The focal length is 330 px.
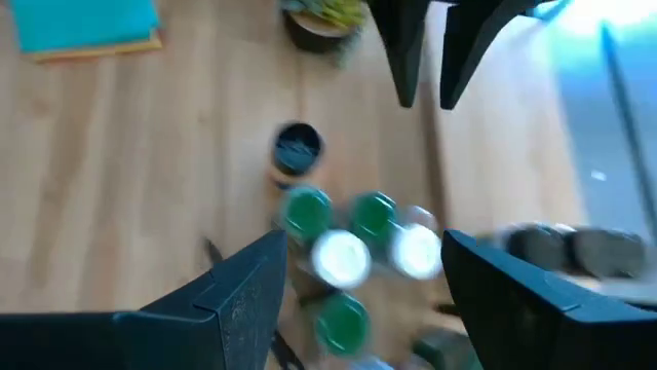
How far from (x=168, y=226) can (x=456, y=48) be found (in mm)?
312

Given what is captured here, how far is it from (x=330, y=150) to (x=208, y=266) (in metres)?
0.189

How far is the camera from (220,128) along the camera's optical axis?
1.246 feet

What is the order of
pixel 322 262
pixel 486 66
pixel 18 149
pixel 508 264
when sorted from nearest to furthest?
pixel 508 264
pixel 322 262
pixel 18 149
pixel 486 66

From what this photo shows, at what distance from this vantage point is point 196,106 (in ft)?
1.246

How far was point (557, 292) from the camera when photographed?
2.53 inches

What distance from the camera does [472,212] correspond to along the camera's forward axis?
38.3 cm

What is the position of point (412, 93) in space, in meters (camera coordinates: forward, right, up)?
(0.213, 0.049, 0.059)

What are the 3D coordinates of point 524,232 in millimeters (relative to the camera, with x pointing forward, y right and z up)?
(288, 165, -41)

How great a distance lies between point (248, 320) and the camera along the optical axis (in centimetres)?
7.2

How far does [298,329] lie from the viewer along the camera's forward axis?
0.348 meters

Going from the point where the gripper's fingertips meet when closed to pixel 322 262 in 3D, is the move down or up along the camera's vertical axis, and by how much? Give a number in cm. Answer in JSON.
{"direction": "down", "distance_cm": 4.4}

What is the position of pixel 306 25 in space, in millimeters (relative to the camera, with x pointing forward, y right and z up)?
(368, -32, 178)

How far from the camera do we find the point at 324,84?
0.426 meters

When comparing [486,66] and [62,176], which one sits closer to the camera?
[62,176]

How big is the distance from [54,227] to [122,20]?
0.759 ft

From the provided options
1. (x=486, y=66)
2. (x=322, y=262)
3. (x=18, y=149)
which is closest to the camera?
(x=322, y=262)

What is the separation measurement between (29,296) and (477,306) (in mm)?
391

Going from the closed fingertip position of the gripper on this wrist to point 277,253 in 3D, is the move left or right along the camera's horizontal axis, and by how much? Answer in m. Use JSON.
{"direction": "left", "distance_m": 0.026}

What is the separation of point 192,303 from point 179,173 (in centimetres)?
33.2

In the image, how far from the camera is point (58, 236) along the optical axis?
317 millimetres

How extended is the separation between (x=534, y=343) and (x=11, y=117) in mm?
462

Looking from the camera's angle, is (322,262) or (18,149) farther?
(18,149)

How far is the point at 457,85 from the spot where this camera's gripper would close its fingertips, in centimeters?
15.4

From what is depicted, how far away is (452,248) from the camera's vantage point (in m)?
0.097

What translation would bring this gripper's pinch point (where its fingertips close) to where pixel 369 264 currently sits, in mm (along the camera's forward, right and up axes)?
(166, 18, -47)
